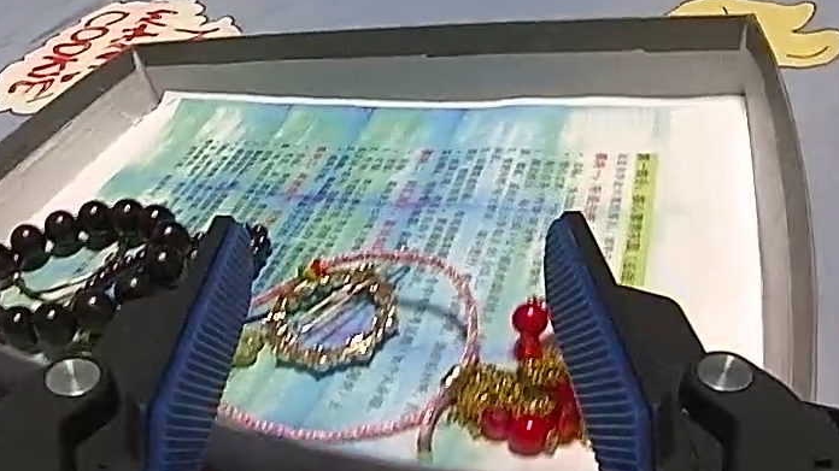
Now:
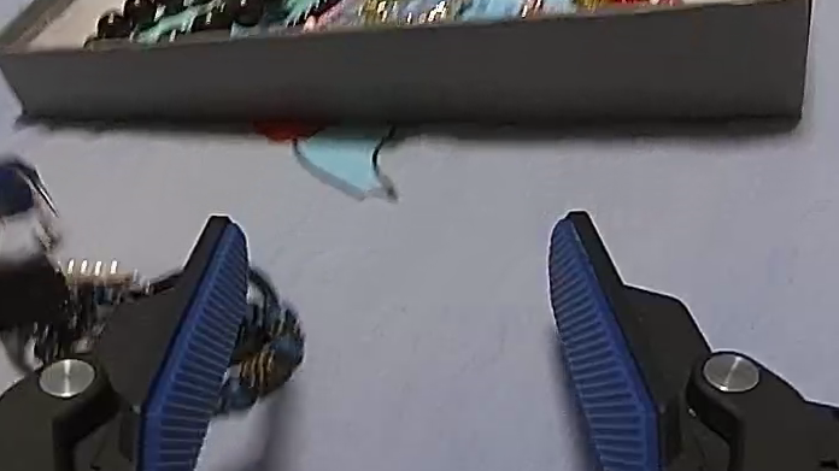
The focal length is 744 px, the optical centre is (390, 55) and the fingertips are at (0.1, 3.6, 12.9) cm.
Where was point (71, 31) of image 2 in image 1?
out of view
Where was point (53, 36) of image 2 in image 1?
out of view
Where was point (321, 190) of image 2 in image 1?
out of view
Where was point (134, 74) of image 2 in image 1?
[9, 356]
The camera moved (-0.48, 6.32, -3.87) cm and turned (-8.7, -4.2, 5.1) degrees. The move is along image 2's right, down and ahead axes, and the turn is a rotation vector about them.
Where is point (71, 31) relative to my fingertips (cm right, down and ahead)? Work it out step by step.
Match in image 1: out of view, so can't triangulate
Depth ≈ 31.5 cm
Right of the camera ≈ -14.4 cm
Down from the camera ≈ -1.1 cm
Offset = (right, down, depth) - fingertips = (-14.4, -1.1, 31.5) - (0.1, 3.6, 12.9) = (-14.5, -4.7, 18.6) cm
Between the fingers? no
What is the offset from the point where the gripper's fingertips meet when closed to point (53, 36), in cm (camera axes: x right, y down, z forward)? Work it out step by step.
Match in image 1: out of view, so can't triangulate
Depth ≈ 30.7 cm
Right of the camera ≈ -15.0 cm
Down from the camera ≈ -0.8 cm
Offset = (right, down, depth) - fingertips = (-15.0, -0.8, 30.7) - (0.1, 3.6, 12.9) = (-15.1, -4.4, 17.8) cm
Between the fingers? no
